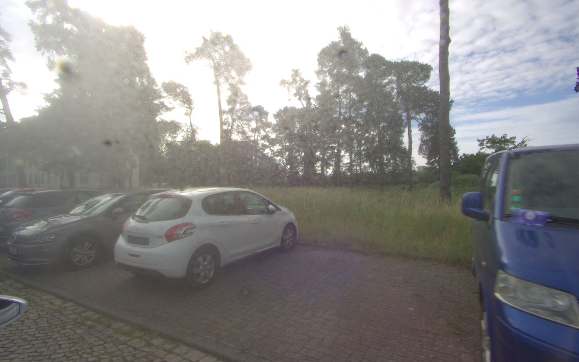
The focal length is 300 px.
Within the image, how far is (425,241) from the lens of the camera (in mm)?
6670

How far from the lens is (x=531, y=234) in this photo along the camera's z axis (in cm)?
206

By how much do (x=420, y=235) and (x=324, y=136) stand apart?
161 ft

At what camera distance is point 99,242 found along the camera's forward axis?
610cm

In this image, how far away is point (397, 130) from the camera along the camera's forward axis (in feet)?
158

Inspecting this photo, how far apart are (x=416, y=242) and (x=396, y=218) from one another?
8.95 feet

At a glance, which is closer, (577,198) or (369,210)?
(577,198)

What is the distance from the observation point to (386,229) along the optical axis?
742 centimetres

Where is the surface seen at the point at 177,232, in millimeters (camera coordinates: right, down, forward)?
(-1593, 624, 4212)

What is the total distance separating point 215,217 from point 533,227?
3.98 m

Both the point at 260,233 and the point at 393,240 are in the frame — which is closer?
the point at 260,233

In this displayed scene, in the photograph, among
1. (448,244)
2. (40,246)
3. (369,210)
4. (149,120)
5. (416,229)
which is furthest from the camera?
(149,120)

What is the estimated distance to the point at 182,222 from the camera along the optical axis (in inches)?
171

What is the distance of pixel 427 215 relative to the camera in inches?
306

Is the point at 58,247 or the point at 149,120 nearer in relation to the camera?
the point at 58,247

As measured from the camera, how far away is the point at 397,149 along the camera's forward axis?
51.1 meters

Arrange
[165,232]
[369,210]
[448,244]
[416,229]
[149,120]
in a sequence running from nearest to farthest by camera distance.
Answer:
[165,232] → [448,244] → [416,229] → [369,210] → [149,120]

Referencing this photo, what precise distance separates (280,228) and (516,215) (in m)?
4.53

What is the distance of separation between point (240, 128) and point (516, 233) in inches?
2408

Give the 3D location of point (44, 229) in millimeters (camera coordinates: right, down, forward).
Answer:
(-4422, 748, 5327)

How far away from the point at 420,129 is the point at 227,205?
47.1 m

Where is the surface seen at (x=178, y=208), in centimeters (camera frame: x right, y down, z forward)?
(-168, 32, 448)

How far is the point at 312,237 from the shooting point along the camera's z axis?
24.0 ft
